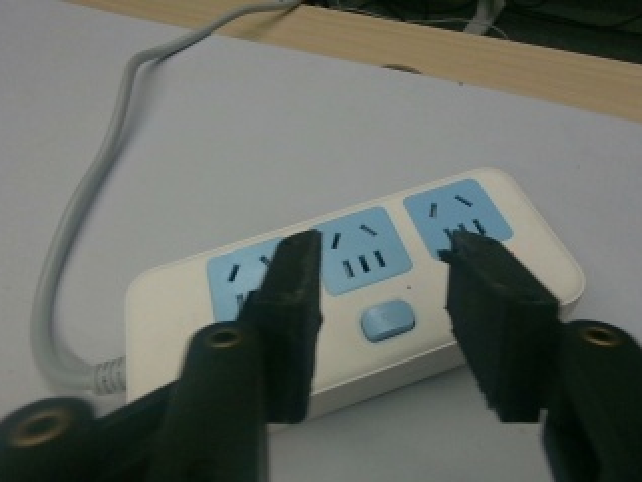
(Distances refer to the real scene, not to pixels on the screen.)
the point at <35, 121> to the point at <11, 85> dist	6.2 cm
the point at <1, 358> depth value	20.0 cm
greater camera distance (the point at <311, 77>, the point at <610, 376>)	the point at <311, 77>
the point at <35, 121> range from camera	30.6 cm
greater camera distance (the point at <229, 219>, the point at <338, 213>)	the point at <229, 219>
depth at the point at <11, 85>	33.9 cm
